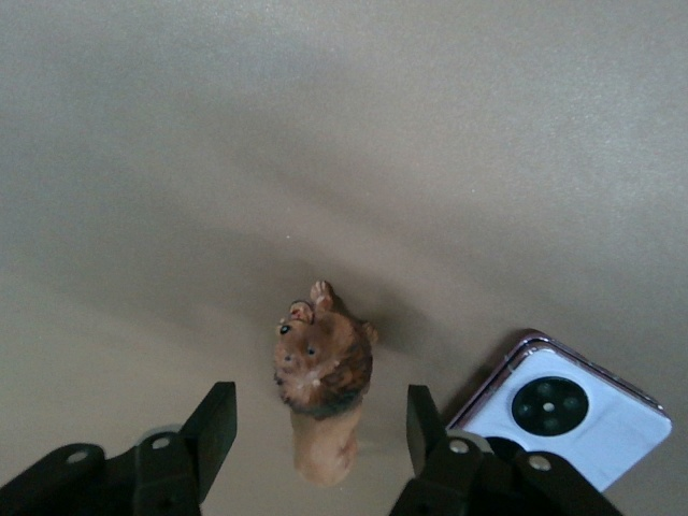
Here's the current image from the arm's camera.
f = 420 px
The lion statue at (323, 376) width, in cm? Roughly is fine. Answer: 3
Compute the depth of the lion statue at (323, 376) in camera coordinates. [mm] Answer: 124
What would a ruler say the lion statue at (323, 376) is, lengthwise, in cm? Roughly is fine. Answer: 8
